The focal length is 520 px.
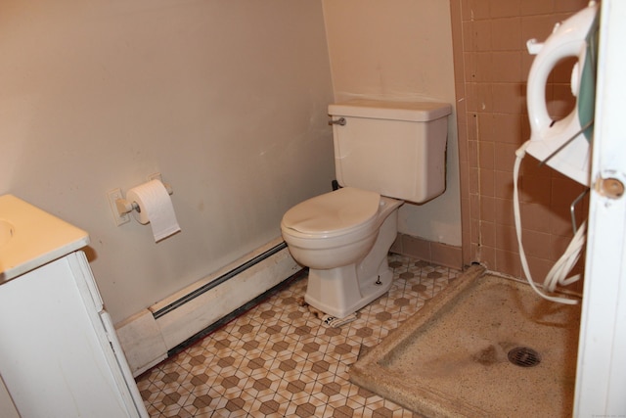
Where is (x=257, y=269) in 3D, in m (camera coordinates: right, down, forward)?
(-0.25, 0.27, 2.33)

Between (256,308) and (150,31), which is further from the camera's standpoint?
(256,308)

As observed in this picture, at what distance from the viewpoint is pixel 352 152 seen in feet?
7.58

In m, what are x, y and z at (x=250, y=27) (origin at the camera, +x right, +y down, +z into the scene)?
(-0.26, -0.75, 2.18)

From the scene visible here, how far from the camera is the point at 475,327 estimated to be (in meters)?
1.99

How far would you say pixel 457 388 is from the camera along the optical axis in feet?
5.61

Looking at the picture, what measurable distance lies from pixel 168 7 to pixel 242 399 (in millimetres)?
1428

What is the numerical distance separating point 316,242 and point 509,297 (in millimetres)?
838

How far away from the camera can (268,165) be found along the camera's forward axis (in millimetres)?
2354

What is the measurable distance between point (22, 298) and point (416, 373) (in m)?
1.25

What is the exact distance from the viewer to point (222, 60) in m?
2.11

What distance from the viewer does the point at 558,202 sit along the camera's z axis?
1.95 metres

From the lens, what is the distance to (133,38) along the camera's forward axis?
1.83 meters

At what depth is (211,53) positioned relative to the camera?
6.78 ft

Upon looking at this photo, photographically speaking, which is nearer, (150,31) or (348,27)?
(150,31)

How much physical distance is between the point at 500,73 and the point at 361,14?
2.25 feet

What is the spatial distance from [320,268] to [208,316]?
0.52m

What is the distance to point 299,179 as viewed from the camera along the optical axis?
2.50 m

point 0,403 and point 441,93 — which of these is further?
point 441,93

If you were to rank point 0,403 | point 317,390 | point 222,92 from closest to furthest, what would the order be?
point 0,403 → point 317,390 → point 222,92

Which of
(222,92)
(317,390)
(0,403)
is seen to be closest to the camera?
(0,403)

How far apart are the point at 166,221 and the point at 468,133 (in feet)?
4.04

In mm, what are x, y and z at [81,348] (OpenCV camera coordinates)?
(-543, 326, 1227)
